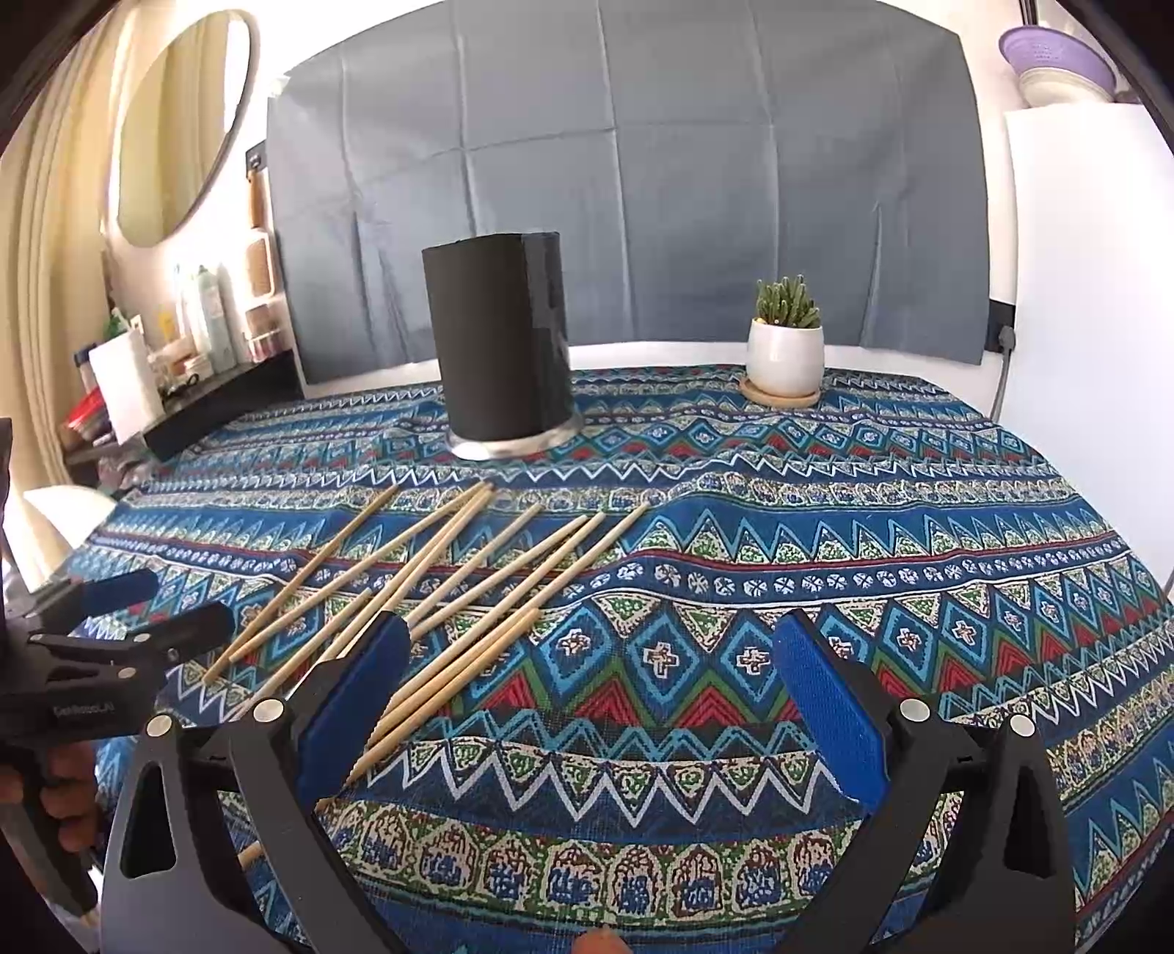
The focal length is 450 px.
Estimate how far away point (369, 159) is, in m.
0.486
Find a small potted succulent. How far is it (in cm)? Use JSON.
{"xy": [784, 352], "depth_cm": 36.5}
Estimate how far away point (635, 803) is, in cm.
11.6
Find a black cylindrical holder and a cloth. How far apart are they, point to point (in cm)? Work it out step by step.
Black cylindrical holder: at (495, 289), depth ~ 28.2 cm
Cloth: at (633, 776), depth ~ 12.4 cm
Gap across the image ~ 24.2 cm
Depth gap = 28.2 - 12.4 = 15.8 cm
Straight-line distance = sqrt(gap across the image**2 + depth gap**2) = sqrt(24.2**2 + 15.8**2) = 28.9 cm
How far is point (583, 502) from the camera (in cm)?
27.3
